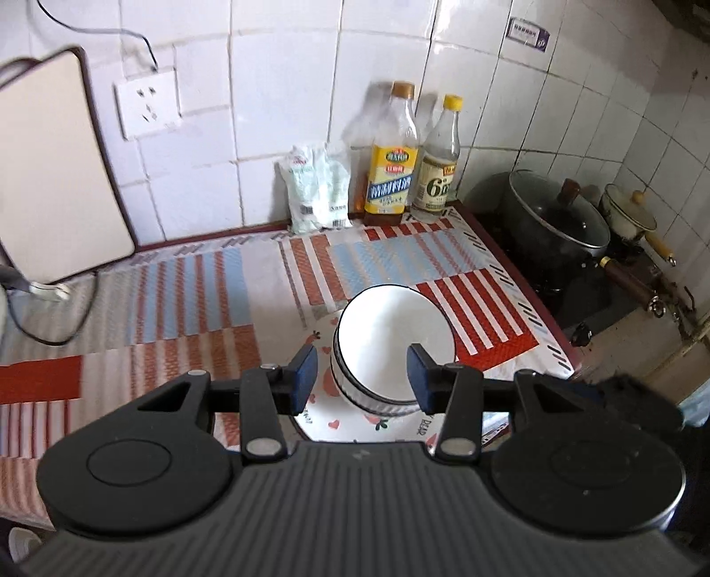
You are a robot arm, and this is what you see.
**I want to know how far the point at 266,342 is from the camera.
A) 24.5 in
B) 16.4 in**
B

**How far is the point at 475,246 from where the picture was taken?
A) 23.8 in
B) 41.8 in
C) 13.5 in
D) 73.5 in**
A

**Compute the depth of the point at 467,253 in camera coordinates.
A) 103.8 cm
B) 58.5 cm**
B

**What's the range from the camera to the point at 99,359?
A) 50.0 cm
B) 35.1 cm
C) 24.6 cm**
B

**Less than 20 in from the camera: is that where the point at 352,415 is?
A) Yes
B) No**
A

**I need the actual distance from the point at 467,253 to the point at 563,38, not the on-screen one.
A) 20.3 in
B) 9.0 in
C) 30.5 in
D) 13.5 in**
A

